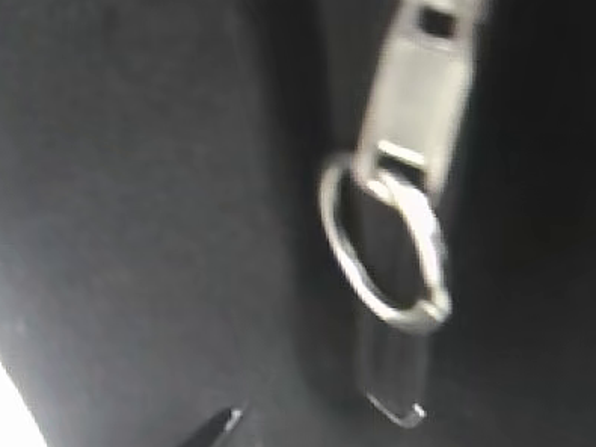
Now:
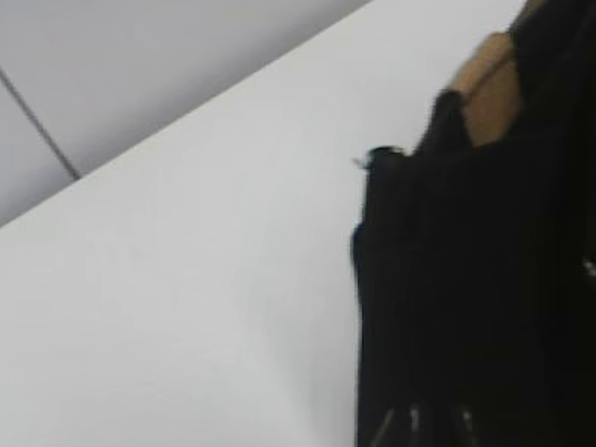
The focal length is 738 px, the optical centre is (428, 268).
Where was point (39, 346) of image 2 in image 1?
out of view
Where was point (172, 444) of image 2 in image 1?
out of view
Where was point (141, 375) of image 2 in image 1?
out of view
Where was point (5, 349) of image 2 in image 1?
out of view
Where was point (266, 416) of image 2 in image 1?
out of view
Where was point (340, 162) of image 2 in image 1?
out of view
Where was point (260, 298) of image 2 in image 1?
out of view
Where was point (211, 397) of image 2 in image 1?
out of view
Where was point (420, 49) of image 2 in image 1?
out of view
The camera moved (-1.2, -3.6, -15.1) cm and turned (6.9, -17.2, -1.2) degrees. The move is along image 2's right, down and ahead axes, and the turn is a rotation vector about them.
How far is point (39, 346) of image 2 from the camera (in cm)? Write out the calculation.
Same point in image 1: out of view, so can't triangulate
Depth ~ 33.1 cm
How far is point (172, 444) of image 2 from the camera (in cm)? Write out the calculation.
Same point in image 1: out of view, so can't triangulate
Depth ~ 29.4 cm
